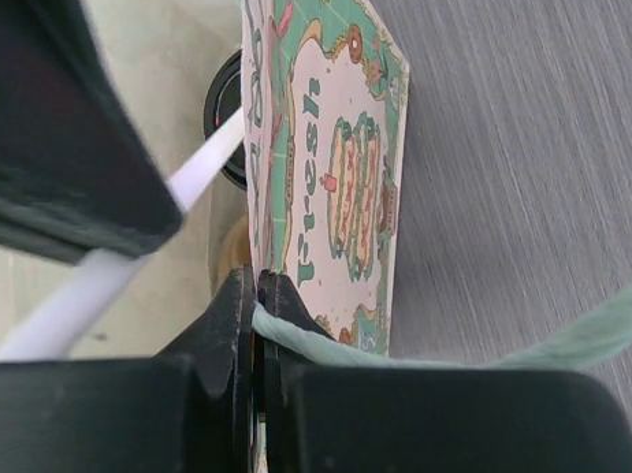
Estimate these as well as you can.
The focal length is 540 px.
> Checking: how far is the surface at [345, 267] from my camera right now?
~244 mm.
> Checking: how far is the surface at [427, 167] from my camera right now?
~393 mm.
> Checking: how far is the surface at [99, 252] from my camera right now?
~91 mm.
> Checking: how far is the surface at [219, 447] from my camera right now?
~51 mm.
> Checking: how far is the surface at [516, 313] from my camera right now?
~380 mm.
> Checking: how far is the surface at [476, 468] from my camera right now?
~32 mm.
